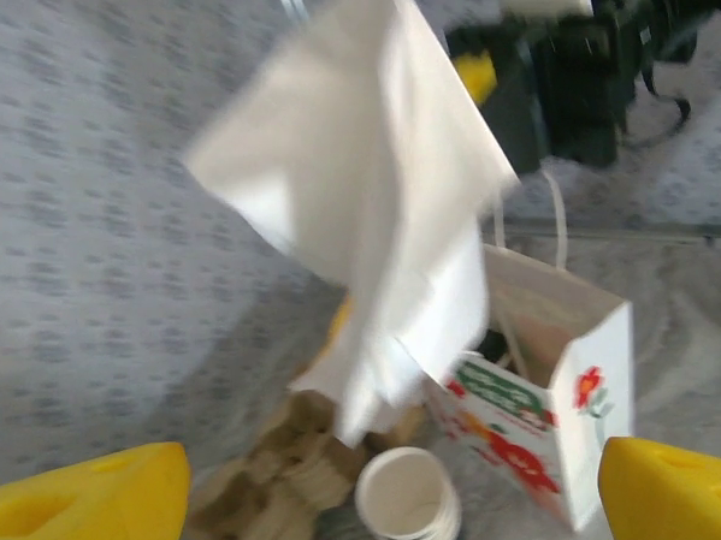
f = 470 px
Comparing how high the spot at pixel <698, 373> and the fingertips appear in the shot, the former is higher.
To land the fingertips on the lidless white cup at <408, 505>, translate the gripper 1.9 centimetres to the right, 29.8 centimetres down and 23.9 centimetres forward.
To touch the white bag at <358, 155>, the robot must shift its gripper 1.2 centimetres to the left, 4.0 centimetres up and 11.6 centimetres forward.
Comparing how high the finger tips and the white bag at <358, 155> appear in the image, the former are lower.
